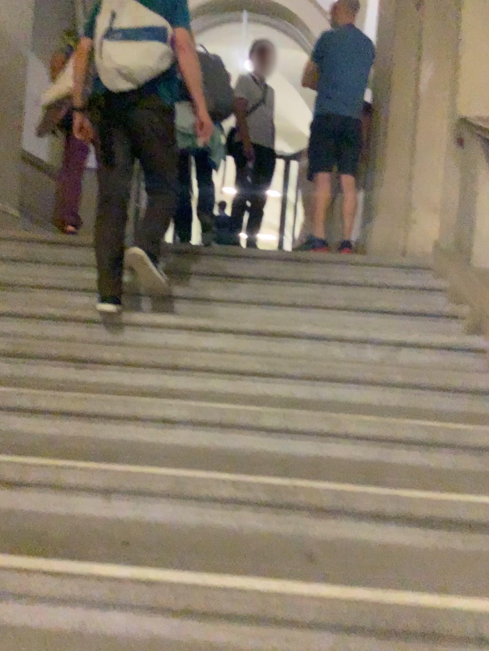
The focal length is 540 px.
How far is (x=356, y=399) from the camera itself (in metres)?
2.24

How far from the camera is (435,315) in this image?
294 centimetres

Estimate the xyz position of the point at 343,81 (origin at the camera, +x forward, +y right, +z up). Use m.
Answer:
(3.49, 0.65, 1.54)

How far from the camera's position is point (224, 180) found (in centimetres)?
385

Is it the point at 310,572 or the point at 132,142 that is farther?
the point at 132,142

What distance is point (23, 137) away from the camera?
4.39 metres

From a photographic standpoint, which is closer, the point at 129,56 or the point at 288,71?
the point at 129,56

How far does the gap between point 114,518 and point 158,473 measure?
0.20 meters

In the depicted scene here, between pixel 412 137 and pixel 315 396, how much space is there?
2.21 metres

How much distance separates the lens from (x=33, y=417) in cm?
193

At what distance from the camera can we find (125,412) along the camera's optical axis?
2025 millimetres

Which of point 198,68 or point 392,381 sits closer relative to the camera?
point 392,381

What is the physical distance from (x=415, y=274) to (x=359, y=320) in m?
0.83

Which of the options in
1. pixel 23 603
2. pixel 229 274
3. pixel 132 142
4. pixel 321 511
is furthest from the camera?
pixel 229 274

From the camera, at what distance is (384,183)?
3.97m

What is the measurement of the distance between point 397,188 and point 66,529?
3.12 m

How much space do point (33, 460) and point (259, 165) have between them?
3.14m

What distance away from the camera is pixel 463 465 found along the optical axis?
1883 mm

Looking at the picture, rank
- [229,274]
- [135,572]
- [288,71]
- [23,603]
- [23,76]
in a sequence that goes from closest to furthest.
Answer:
[23,603]
[135,572]
[229,274]
[23,76]
[288,71]

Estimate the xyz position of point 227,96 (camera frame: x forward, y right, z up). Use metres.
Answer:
(3.66, -0.11, 1.51)

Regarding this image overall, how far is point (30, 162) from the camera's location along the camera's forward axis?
14.7ft

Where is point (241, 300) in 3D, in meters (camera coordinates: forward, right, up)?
(3.02, -0.01, 0.10)

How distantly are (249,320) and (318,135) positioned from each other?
1.53m
